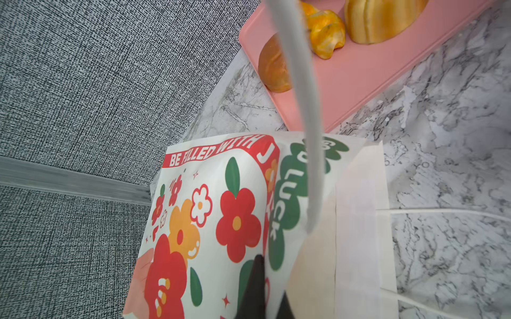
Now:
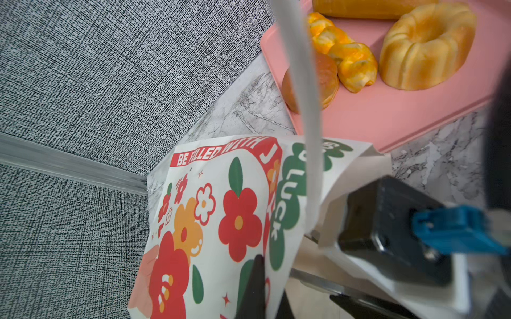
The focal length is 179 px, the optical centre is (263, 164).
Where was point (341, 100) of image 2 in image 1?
[316, 69]
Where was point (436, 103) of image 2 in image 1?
[406, 47]
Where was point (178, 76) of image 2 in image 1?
[166, 83]
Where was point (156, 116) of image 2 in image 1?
[151, 125]
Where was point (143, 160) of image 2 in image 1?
[144, 171]
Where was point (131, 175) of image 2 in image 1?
[136, 187]
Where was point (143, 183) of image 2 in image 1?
[148, 193]
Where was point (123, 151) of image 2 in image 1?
[125, 164]
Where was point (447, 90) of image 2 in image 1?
[415, 32]
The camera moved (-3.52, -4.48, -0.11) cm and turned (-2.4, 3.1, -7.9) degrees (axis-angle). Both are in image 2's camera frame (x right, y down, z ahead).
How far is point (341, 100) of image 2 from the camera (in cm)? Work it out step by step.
Match in image 1: (316, 69)
Lens distortion: small, but non-square pixels can throw off triangulation
Depth ≈ 27.7 cm
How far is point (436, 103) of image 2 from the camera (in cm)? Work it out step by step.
Match in image 1: (406, 47)
Lens distortion: small, but non-square pixels can throw off triangulation
Depth ≈ 21.3 cm
